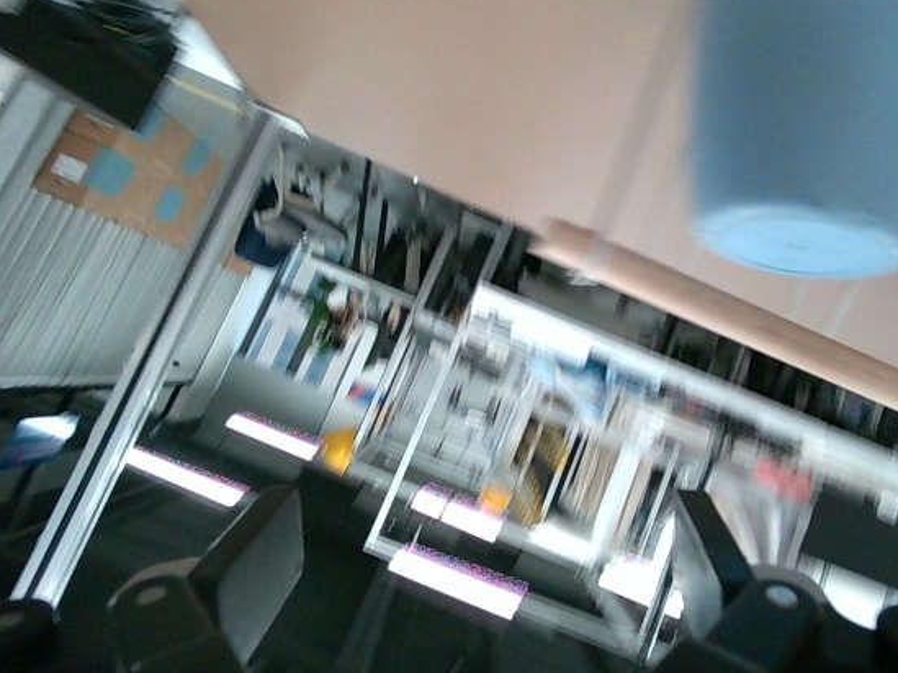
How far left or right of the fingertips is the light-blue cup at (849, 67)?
right: 8.0 cm
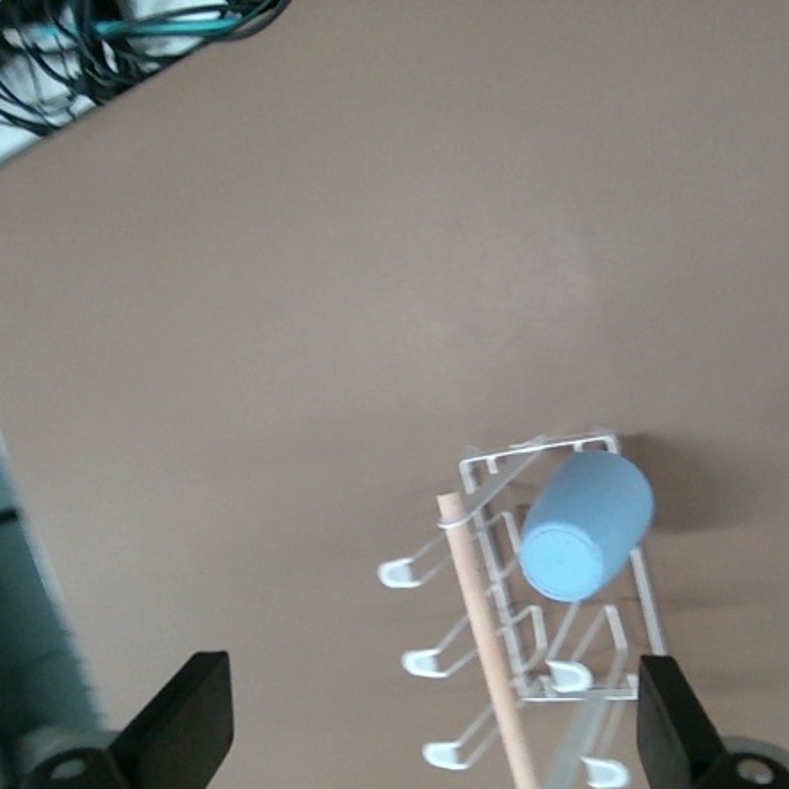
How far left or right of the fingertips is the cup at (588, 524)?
right: 7.5 cm
